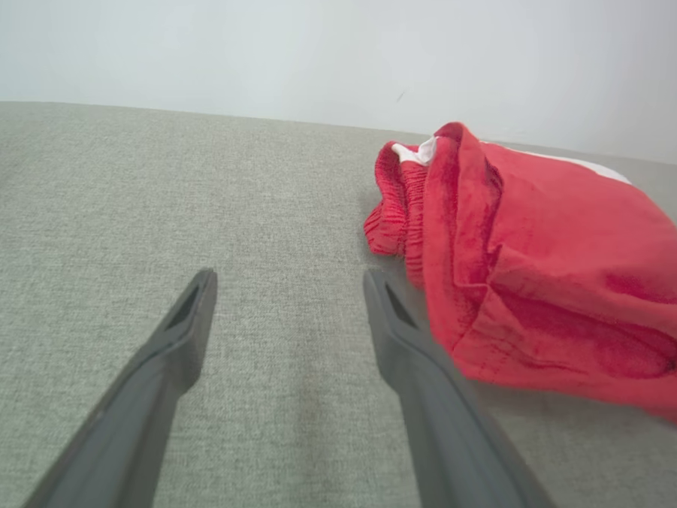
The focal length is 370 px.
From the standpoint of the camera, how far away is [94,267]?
0.17 metres

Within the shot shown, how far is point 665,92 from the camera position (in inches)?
26.49

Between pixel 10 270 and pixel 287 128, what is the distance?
0.27 m

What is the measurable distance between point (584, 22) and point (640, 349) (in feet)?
2.00

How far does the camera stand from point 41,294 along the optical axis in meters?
0.15

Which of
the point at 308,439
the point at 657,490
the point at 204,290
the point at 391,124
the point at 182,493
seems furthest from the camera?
the point at 391,124

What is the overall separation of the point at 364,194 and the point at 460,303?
0.434 ft

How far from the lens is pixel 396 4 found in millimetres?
514

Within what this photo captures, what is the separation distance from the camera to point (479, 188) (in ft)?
0.61

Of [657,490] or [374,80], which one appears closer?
[657,490]

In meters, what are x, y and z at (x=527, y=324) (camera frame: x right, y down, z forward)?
(0.077, 0.029, 0.158)

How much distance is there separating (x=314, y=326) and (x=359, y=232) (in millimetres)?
82

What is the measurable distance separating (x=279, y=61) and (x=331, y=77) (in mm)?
80

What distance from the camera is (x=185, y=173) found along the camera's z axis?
253 mm

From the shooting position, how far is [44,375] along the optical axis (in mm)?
130

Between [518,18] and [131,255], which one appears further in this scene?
[518,18]

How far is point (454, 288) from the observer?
0.548 ft

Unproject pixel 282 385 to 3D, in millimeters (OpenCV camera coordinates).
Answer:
(-23, 56, 151)

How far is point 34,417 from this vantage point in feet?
0.39

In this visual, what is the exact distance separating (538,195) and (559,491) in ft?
0.43

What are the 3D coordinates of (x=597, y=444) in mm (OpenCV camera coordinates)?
(114, 84, 168)

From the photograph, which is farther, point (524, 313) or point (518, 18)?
point (518, 18)

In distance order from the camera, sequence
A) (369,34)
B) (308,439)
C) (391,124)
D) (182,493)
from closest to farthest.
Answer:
(182,493) < (308,439) < (369,34) < (391,124)
